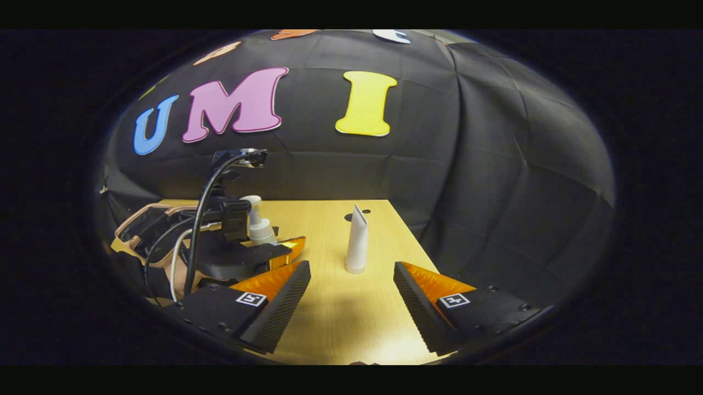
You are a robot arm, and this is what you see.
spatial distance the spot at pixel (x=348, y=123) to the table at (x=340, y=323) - 52 cm
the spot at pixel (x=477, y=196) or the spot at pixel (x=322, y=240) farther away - the spot at pixel (x=477, y=196)
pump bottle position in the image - (x=256, y=221)
